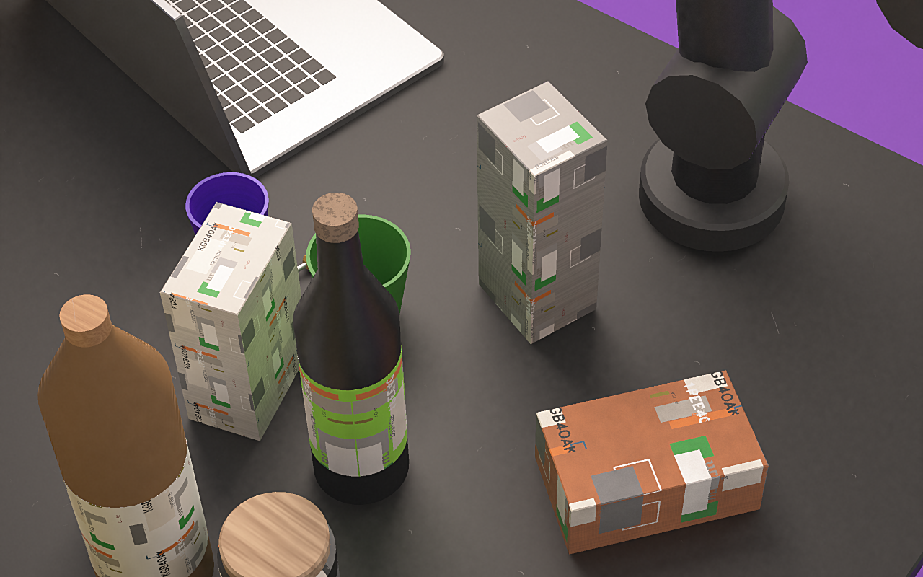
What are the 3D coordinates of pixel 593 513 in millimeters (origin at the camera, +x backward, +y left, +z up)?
(-1330, -98, -167)

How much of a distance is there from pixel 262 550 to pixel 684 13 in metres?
0.53

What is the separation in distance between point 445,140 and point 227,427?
0.37m

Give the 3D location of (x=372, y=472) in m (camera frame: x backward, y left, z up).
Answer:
(-1.368, 0.068, -0.141)

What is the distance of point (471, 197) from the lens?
1605 millimetres

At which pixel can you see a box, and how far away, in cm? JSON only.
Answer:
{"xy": [235, 319], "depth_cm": 132.0}

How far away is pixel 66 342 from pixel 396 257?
16.12 inches

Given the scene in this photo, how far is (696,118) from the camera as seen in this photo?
1.46 meters

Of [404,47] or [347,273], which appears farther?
[404,47]

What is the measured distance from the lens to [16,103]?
1.69 meters

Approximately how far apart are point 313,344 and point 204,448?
0.731 ft

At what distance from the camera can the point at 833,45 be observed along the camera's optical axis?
3.00 m

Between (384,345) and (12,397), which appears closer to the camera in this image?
(384,345)

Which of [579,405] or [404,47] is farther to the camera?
[404,47]

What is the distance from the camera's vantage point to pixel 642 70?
1.71m

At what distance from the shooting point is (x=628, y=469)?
4.404 feet

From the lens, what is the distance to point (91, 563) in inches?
53.89

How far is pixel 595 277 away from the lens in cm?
148.5
